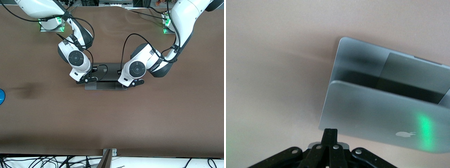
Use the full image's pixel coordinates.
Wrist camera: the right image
- Measure the straight-line distance from the lid @ [383, 116] to the point at [404, 153].
- 0.179m
- Say how far the point at [362, 160] is from the point at [251, 66].
- 0.254m
- How far off is the point at [280, 61] from the point at [403, 80]?
- 0.228m
- Estimate depth: the point at [251, 66].
- 0.252m
- Check whether the point at [404, 153] lies at a greater depth than the point at [403, 80].
- yes
